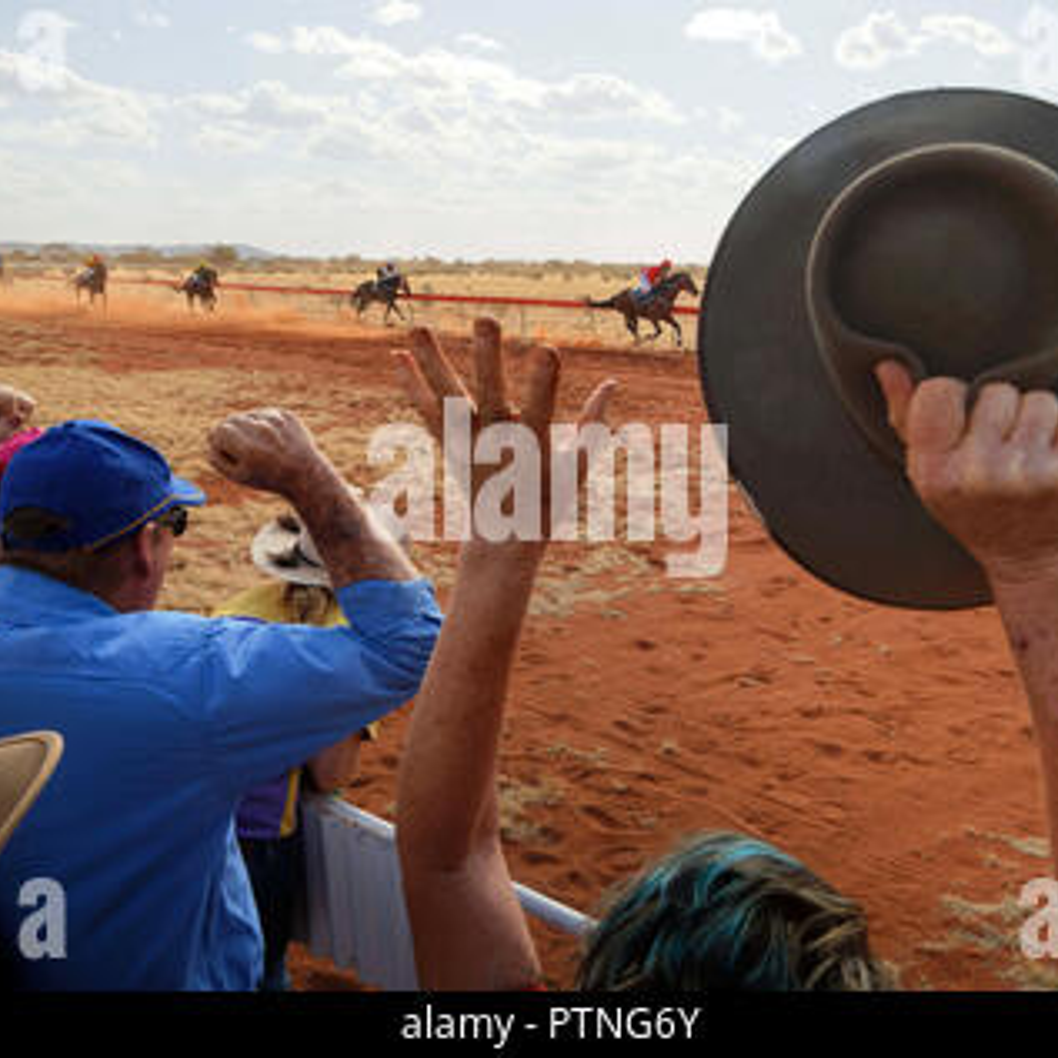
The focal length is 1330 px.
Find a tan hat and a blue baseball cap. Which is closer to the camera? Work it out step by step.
Tan hat: pixel (302, 549), depth ≈ 228.6 cm
Blue baseball cap: pixel (91, 485), depth ≈ 153.9 cm
Depths: 153.9 < 228.6
Answer: blue baseball cap
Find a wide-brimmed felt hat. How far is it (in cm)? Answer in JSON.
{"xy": [962, 305], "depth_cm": 97.6}
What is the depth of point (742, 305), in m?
1.10
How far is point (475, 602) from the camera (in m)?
1.12
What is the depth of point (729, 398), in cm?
110.2
